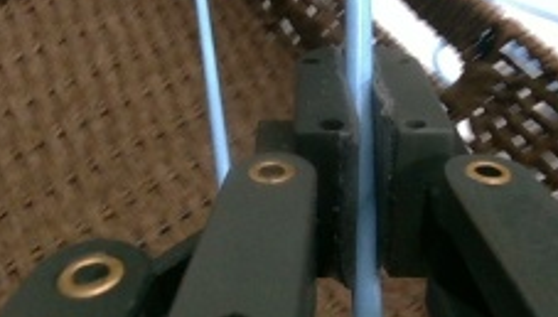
60 centimetres — is the spot at (168, 55) closer than that to the camera? (Y/N) Y
What distance separates the spot at (352, 25) from the camera, in cm? No need to be exact. Number only. 11
At what distance from the camera does the spot at (475, 8) appear, in cm? No need to be exact. Number only. 21
What's the camera depth reading for the spot at (84, 278), in cm? No need to be exact. Number only. 7
Along the viewing direction, how far away is the spot at (6, 271), in cm? No need to be exact. Number only. 24
Give me the depth of the spot at (200, 55). In cm, please. No need to be exact. Number only. 31
